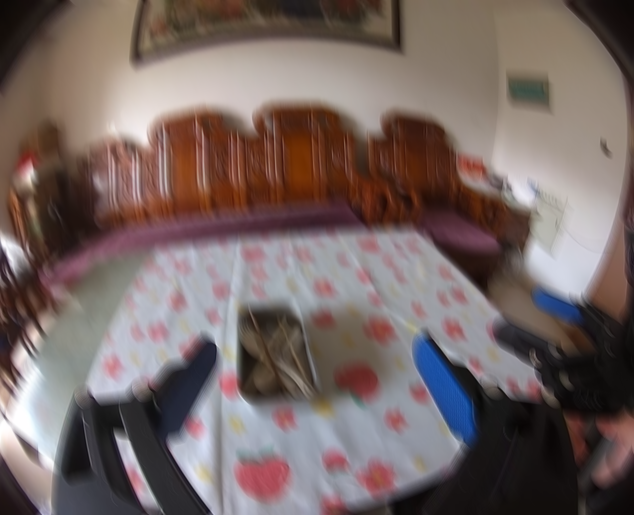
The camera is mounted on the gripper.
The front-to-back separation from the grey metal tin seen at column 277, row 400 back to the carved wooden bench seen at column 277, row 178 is 104.6 cm.
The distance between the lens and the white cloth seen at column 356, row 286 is 61.7 cm.
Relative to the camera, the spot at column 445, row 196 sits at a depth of 154.0 cm.
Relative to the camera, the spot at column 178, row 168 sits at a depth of 122.3 cm.
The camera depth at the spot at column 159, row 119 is 108.9 cm.
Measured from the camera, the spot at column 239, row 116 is 121.0 cm away.
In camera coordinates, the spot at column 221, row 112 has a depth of 117.3 cm.
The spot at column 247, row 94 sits 114.5 cm from the camera.
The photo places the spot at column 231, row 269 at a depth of 66.9 cm.
